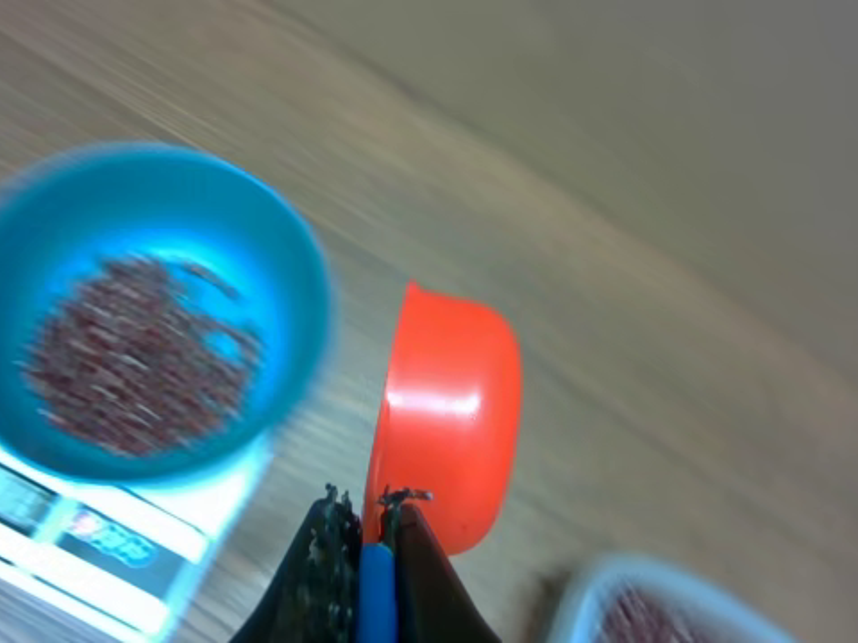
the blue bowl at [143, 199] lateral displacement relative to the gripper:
5.2 inches left
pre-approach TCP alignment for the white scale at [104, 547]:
5.7 inches left, 6.3 inches down
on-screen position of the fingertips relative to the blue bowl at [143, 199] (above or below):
below
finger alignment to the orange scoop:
0.6 inches right, 0.3 inches up
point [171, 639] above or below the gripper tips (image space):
below
